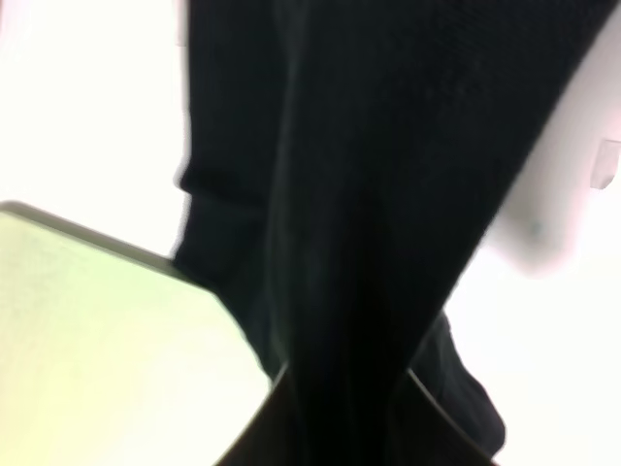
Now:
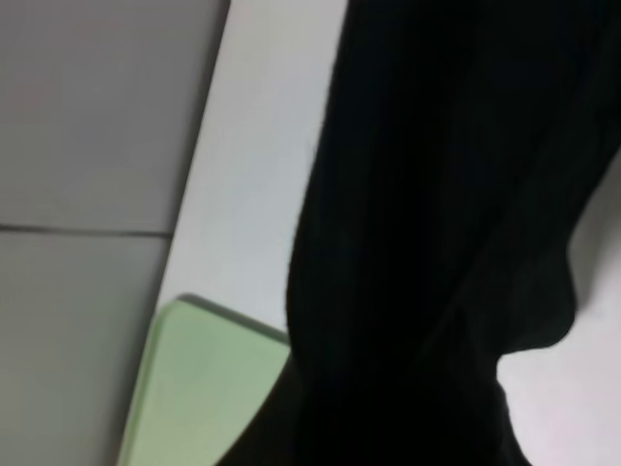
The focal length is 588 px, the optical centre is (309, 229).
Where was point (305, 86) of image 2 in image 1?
out of view
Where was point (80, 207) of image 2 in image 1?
out of view
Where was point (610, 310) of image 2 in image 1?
[558, 225]
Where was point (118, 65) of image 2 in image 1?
out of view
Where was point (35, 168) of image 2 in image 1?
out of view
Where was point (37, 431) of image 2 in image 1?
out of view
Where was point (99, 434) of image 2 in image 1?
out of view
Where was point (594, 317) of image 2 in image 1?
[538, 234]
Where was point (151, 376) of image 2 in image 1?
out of view
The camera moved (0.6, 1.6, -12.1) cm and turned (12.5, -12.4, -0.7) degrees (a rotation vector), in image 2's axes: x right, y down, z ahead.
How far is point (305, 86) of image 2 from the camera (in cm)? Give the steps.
Same point in image 1: out of view, so can't triangulate
Depth by eye: about 55.7 cm
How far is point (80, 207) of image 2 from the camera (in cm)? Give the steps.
Same point in image 1: out of view, so can't triangulate
Depth by eye: about 52.7 cm
